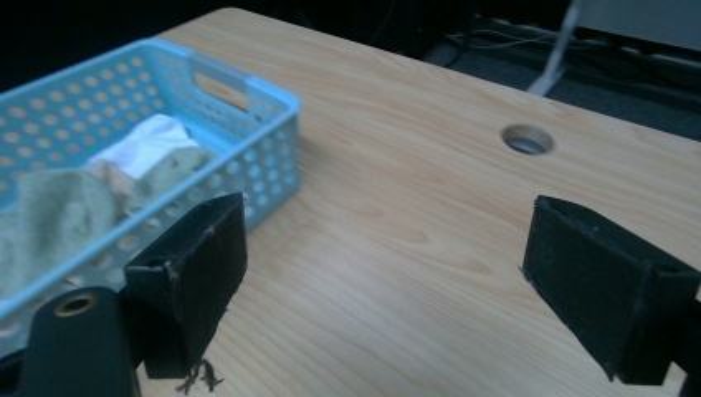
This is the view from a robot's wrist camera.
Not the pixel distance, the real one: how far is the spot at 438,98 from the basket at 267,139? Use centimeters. roughly 23.9 cm
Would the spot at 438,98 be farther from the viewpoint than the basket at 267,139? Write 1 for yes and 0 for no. 1
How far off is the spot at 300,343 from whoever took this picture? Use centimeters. roughly 22.6 cm
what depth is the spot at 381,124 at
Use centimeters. roughly 37.9 cm
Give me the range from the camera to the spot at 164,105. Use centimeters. roughly 38.3 cm
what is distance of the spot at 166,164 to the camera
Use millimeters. roughly 294 mm
